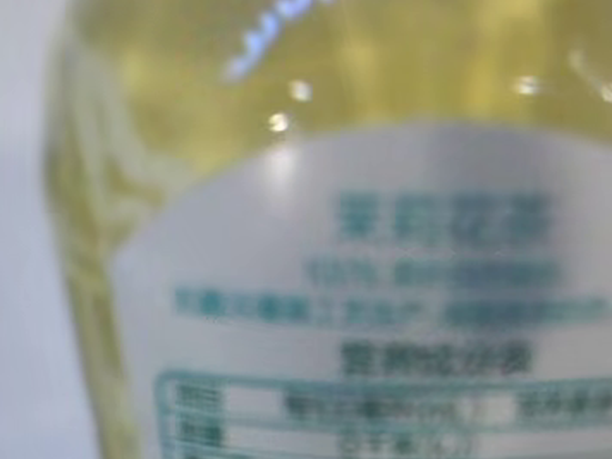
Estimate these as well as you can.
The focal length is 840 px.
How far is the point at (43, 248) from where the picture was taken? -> 263 mm
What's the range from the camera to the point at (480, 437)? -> 55 mm
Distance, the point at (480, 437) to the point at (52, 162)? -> 231 mm
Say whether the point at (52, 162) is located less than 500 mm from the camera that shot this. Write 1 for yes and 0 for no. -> 1
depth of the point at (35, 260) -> 263 mm
